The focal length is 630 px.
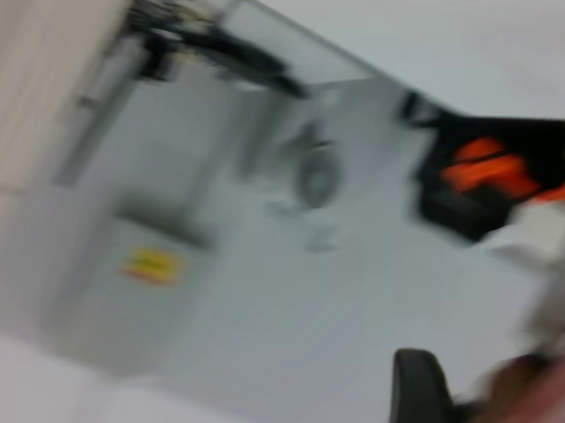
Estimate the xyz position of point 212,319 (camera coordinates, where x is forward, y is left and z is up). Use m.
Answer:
(3.481, 0.389, -0.600)

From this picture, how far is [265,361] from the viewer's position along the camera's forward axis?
11.679 ft

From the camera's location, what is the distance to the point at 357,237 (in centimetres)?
348.7

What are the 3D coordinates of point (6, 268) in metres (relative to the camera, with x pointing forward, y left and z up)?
(3.320, 1.436, -0.300)

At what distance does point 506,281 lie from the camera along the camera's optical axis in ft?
11.86

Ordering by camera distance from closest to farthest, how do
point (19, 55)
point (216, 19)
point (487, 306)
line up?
1. point (19, 55)
2. point (216, 19)
3. point (487, 306)

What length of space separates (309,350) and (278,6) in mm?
3044

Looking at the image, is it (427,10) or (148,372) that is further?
(148,372)

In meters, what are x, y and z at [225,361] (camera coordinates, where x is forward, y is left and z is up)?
(3.532, 0.319, -0.847)

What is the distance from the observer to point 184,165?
3.35 meters

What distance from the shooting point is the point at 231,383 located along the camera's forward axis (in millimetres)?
3560

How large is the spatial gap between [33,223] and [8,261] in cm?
24.1

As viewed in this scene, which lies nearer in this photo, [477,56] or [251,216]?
[477,56]

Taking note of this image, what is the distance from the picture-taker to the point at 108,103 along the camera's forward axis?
1758 mm

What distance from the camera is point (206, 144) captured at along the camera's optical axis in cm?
334.3

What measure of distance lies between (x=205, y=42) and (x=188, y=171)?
162.3 cm

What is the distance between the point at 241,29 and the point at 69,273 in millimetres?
2307

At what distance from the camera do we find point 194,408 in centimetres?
355.8

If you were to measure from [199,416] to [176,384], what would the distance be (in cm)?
23.7

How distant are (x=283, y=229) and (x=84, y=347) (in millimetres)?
1252

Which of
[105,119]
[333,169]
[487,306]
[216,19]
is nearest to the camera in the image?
[216,19]

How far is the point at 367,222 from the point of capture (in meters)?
3.48

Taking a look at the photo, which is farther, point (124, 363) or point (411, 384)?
point (124, 363)
